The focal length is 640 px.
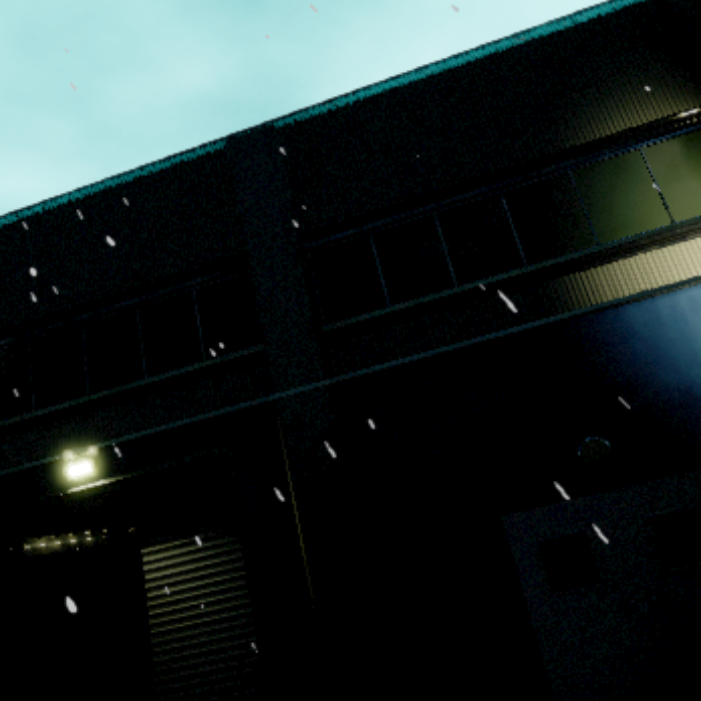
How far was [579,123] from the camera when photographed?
34.4ft

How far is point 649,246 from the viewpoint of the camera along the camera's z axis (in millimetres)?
9863

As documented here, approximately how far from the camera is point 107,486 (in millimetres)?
11622

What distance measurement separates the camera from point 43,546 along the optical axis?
8347 mm

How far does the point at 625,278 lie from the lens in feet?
32.4

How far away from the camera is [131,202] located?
1223 cm

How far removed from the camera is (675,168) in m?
10.1

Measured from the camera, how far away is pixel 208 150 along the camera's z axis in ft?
39.1

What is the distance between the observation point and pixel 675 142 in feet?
33.4
